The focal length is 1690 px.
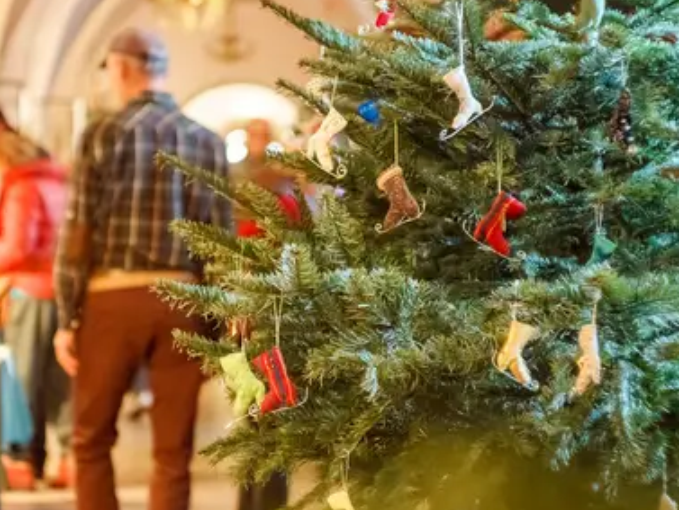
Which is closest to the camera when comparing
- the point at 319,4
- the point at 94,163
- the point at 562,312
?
the point at 562,312

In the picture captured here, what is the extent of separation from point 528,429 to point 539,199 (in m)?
0.41

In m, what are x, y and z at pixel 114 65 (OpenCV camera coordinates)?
(-0.72, -0.60, 5.34)

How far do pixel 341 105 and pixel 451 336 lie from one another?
55 centimetres

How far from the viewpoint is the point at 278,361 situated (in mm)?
2622

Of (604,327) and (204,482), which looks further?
(204,482)

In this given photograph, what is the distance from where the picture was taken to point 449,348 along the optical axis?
2.58 m

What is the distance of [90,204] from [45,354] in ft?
8.90

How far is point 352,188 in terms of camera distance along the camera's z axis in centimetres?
296

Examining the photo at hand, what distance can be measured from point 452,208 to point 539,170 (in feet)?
0.51

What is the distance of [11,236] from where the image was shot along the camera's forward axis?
758 centimetres

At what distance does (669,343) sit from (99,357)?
2.76 meters

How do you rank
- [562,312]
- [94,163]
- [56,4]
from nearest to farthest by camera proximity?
[562,312]
[94,163]
[56,4]

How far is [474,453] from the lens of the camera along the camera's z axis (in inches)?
95.7

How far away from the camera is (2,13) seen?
13060 mm

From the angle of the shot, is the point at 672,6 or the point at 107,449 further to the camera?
the point at 107,449

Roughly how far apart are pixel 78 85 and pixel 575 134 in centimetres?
1833

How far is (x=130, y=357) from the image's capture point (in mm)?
5162

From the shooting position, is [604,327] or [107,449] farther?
[107,449]

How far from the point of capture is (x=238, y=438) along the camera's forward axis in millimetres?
2816

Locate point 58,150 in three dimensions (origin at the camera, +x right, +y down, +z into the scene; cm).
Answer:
(-288, -107, 1714)

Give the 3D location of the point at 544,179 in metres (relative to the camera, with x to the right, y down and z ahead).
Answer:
(0.34, -0.12, 2.79)

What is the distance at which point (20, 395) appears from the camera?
22.0ft
